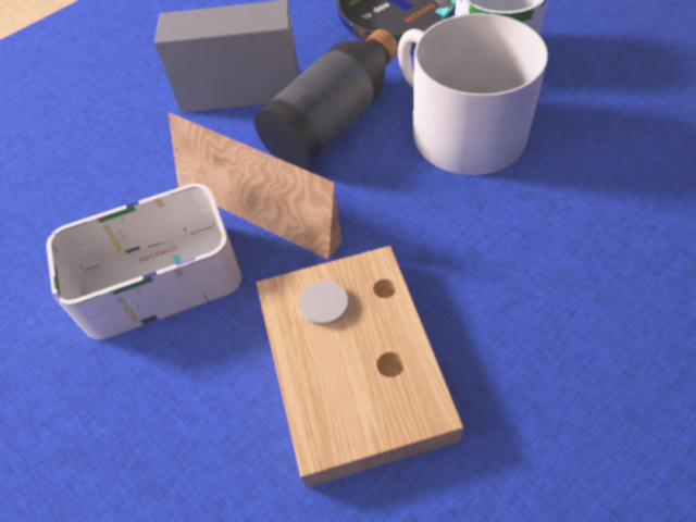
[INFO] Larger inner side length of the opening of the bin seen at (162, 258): 0.113 metres
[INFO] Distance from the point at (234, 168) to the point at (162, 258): 0.089 metres
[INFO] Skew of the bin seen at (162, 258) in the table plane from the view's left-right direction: 21°
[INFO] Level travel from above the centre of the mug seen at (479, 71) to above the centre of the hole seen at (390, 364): 0.239 metres
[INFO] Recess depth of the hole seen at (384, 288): 0.013 metres
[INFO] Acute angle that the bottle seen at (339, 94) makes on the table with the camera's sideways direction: 53°
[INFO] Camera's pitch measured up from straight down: 35°
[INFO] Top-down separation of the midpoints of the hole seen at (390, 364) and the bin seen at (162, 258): 0.193 metres
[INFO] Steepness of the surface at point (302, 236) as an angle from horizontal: 74°
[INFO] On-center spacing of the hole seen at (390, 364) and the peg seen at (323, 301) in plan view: 0.062 metres
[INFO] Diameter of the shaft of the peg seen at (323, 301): 0.032 metres
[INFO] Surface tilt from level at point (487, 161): 89°
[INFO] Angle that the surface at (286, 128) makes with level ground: 89°
